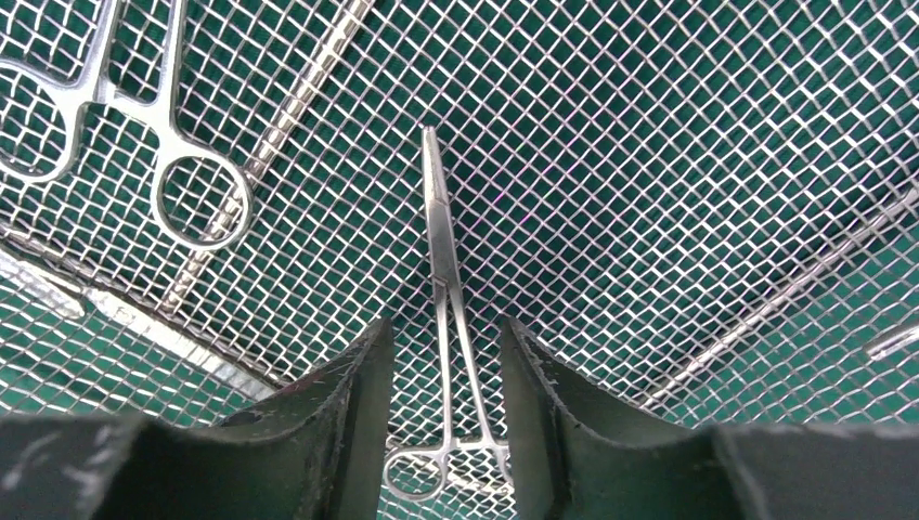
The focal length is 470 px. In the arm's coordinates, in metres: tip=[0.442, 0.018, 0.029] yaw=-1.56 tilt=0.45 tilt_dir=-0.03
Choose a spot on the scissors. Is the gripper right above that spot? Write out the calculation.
Scissors: pixel (90, 89)
Where the gripper would land: (447, 327)
Gap right in the image ~ -0.088 m
Gap up in the image ~ 0.072 m
Image right, in the arm's axes = (cos(yaw), sin(yaw)) = (cos(-1.56), sin(-1.56)) = (0.011, -1.000)
Image up, in the arm's axes = (-sin(yaw), cos(yaw)) = (1.000, 0.011)
Move = gap right * image right + gap up * image up = -0.088 * (0.011, -1.000) + 0.072 * (1.000, 0.011) = (0.071, 0.089) m
Goal = tip + move = (0.442, 0.018) + (0.071, 0.089) = (0.513, 0.107) m
Length of the move = sqrt(0.071**2 + 0.089**2) = 0.114 m
Lined up (within 0.02 m)? 0.114 >= 0.02, so no
